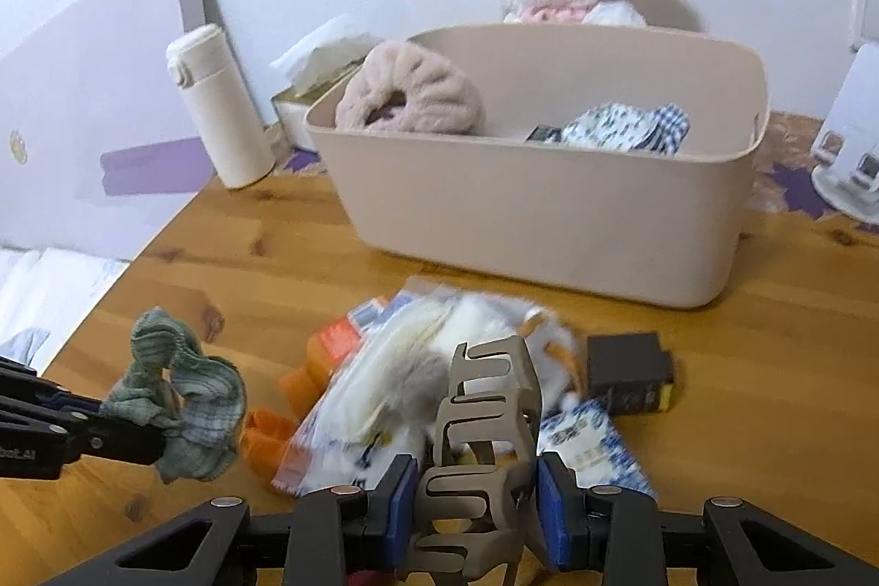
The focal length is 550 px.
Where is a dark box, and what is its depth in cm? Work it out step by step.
Position in the image: (631, 374)
Edges: (629, 332), (633, 415)
Size in pixels = sqrt((633 - 629)^2 + (415 - 332)^2) = 83 px
Actual size: about 4.2 cm
Depth = focal length * actual size / size in pixels = 550 * 4.2 / 83 = 27.8 cm
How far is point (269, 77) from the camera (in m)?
0.641
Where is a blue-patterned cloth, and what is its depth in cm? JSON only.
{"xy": [628, 126], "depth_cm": 31.7}
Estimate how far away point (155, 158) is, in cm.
69.9
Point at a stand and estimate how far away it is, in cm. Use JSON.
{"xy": [869, 137], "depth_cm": 30.7}
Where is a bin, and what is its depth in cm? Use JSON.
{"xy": [555, 210], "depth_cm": 28.1}
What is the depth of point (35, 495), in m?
0.288
